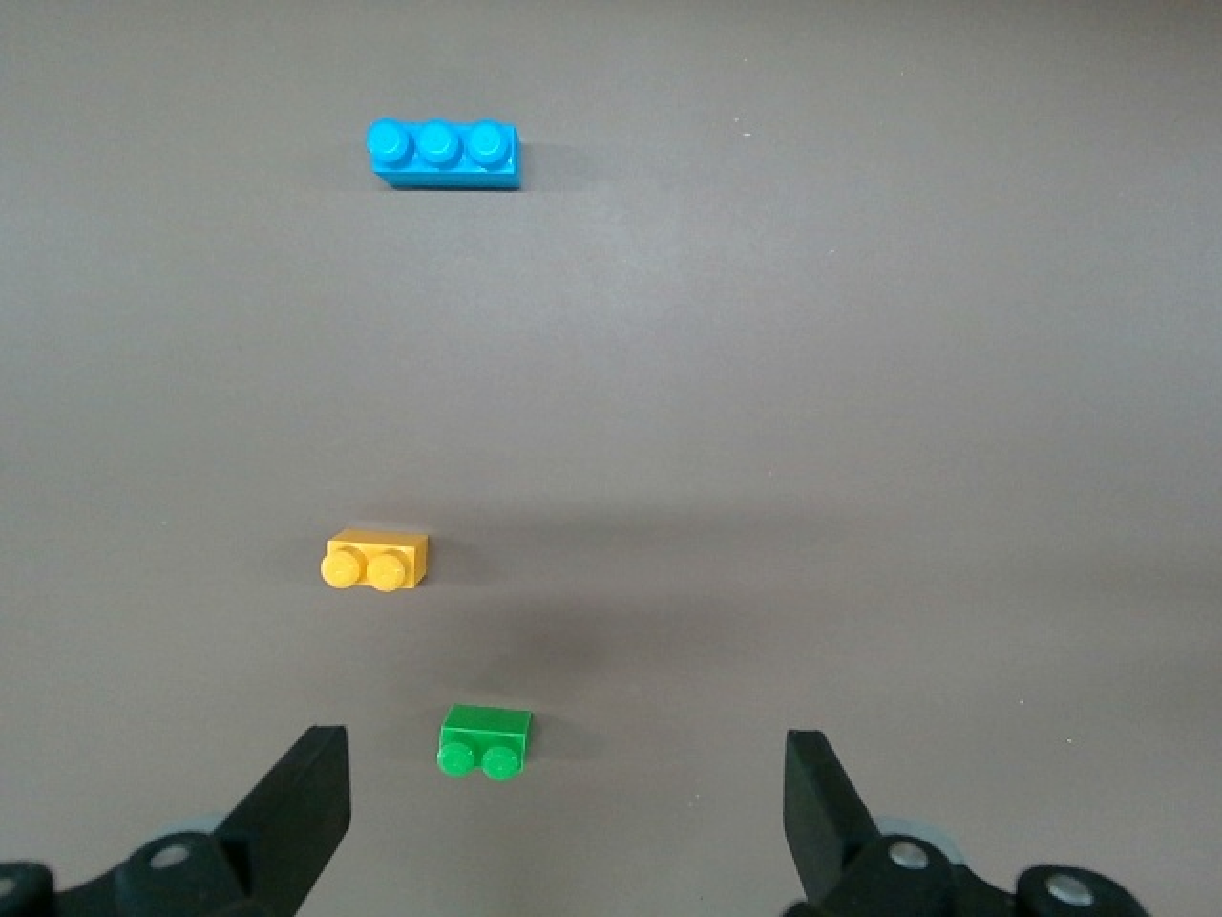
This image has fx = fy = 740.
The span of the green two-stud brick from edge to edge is 2.6 inches.
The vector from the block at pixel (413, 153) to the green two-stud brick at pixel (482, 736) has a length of 16.0 inches.
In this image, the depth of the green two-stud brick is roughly 21.4 inches.
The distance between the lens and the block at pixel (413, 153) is 18.7 inches.
